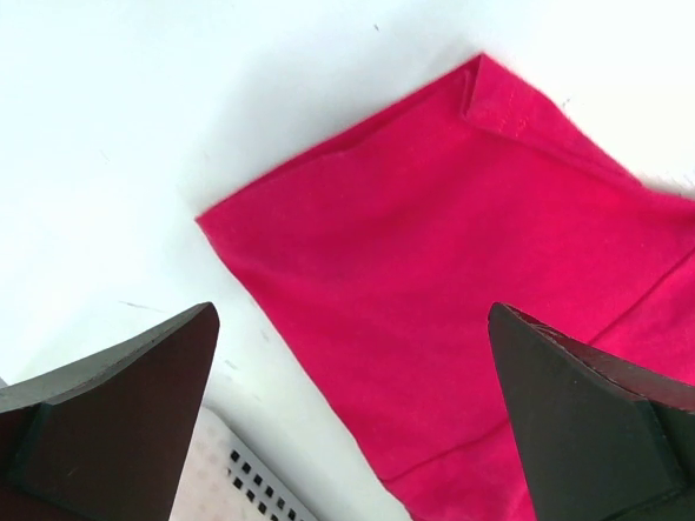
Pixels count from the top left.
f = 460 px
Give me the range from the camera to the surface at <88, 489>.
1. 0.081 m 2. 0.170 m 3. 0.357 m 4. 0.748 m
1
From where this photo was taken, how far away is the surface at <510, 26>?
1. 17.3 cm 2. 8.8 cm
1
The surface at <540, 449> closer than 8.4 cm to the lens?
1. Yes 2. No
2
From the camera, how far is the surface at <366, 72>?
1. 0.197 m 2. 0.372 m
1
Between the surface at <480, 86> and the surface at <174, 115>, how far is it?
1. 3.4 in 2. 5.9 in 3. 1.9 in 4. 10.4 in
2
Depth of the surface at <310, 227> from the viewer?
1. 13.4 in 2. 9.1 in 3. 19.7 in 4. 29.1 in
2
